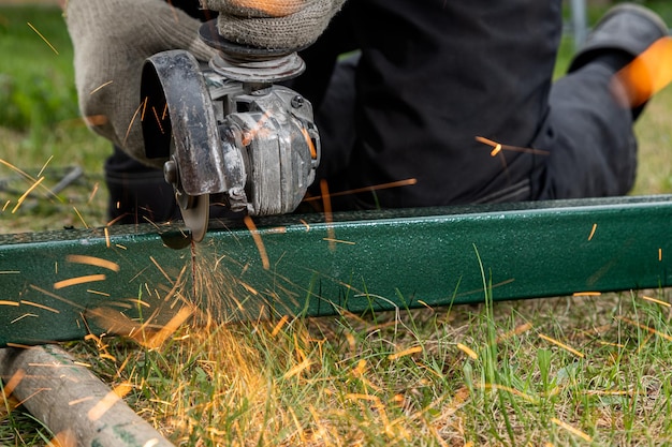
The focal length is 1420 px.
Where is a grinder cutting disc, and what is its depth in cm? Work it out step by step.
Pixel: (184, 134)
Opposite edges: (164, 53), (201, 239)
Apparent size = √((201 - 164)² + (239 - 53)²) = 190 px
True size ≈ 12.7 cm
Depth = focal length · true size / apparent size = 1420 · 12.7 / 190 = 94.9 cm
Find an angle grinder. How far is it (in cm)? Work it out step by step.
Pixel: (229, 130)
Opposite edges: (171, 50), (289, 211)
Apparent size = √((289 - 171)² + (211 - 50)²) = 200 px
True size ≈ 13.6 cm
Depth = focal length · true size / apparent size = 1420 · 13.6 / 200 = 96.6 cm
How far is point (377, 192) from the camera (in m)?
1.291
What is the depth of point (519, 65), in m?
1.254
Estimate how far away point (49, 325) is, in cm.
98.7
